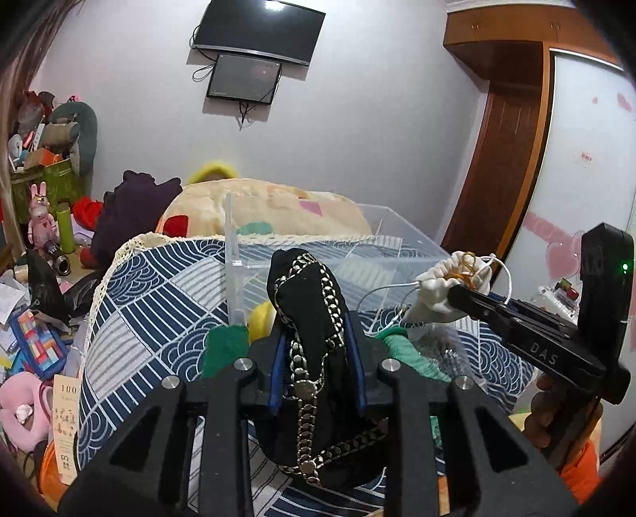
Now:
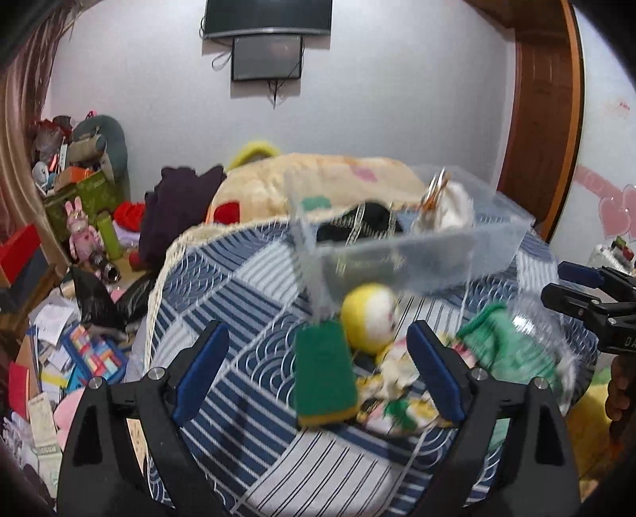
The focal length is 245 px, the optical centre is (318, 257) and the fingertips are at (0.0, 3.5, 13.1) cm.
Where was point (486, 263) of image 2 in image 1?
[403, 293]
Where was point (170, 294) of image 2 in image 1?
[114, 289]
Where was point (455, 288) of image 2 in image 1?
[367, 313]
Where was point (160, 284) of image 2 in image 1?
[106, 279]
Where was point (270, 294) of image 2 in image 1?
[197, 300]
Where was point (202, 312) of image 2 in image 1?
[137, 308]
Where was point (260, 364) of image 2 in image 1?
[179, 357]
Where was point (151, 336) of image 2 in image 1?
[92, 323]
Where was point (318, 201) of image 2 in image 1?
[262, 227]
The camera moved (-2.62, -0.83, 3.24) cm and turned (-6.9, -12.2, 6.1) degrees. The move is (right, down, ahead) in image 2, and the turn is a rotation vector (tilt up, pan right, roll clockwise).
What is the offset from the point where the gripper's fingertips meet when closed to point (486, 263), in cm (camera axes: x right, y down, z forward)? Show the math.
In image 1: (403, 293)
Lens distortion: too large to triangulate
Depth ≈ 21.4 cm
Right of the camera ≈ 17.7 cm
Down from the camera ≈ 0.6 cm
Offset = (right, down, depth) − fingertips = (17.7, 0.6, 21.4) − (0.0, 3.5, 13.1) = (17.7, -2.9, 8.3) cm
Is that point where the fingertips would close? no
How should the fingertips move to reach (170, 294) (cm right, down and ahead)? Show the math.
In image 1: (114, 289)
Lens distortion: too large to triangulate
Depth ≈ 22.9 cm
Right of the camera ≈ -16.1 cm
Down from the camera ≈ 4.0 cm
Offset = (right, down, depth) − fingertips = (-16.1, 4.0, 22.9) − (0.0, 3.5, 13.1) = (-16.1, 0.5, 9.8) cm
Is that point where the fingertips would close? no
